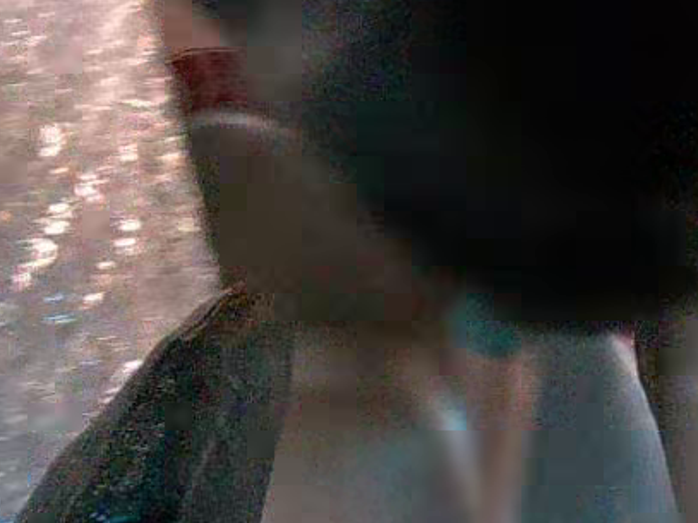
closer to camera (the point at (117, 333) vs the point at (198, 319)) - the point at (198, 319)
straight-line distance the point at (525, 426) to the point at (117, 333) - 352 millimeters
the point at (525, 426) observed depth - 425 millimeters
